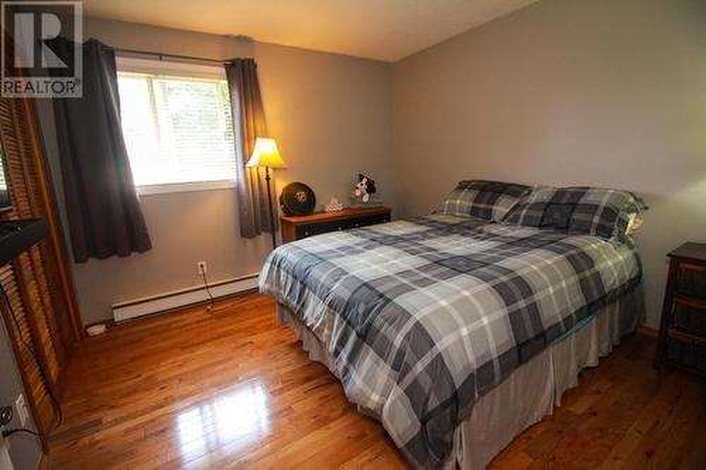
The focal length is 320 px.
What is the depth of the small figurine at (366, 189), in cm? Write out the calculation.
Edges: (362, 173), (362, 202)
Actual span ~ 33.0 cm
Apparent span = 202 - 173 = 29 px
Depth = focal length * actual span / apparent span = 320 * 33.0 / 29 = 364.1 cm
